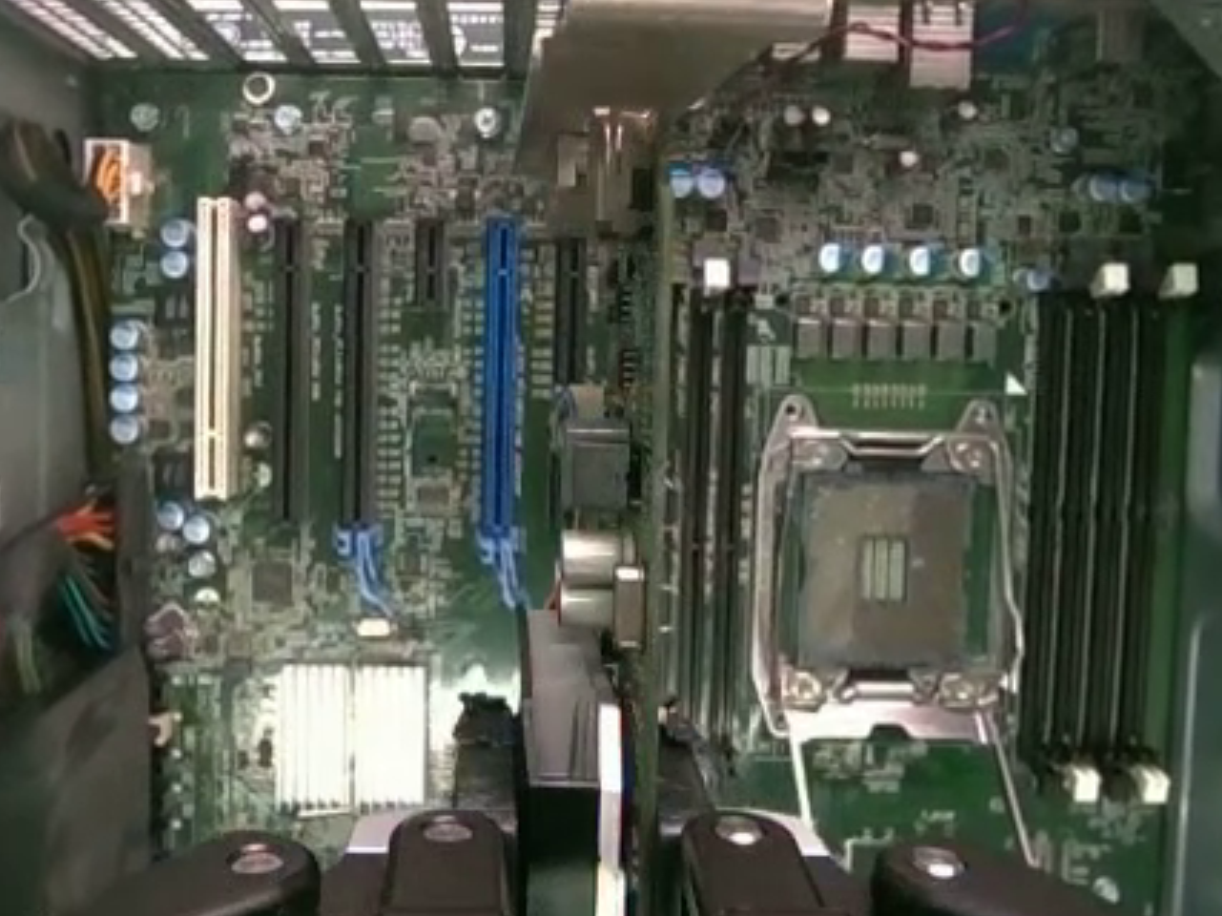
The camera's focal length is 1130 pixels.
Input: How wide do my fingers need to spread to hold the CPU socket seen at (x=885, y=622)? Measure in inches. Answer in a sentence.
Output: A gripper closing on the CPU socket seen at (x=885, y=622) needs an opening of about 3.0 in.
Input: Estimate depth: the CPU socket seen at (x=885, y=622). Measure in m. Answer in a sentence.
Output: The depth of the CPU socket seen at (x=885, y=622) is 0.336 m.
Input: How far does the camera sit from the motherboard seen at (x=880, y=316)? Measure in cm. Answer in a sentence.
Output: The motherboard seen at (x=880, y=316) appears at a camera distance of 33.3 cm.
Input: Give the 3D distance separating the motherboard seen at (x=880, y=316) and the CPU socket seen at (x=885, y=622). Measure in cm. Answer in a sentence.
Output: A string stretched from the motherboard seen at (x=880, y=316) to the CPU socket seen at (x=885, y=622) would measure 9.1 cm.
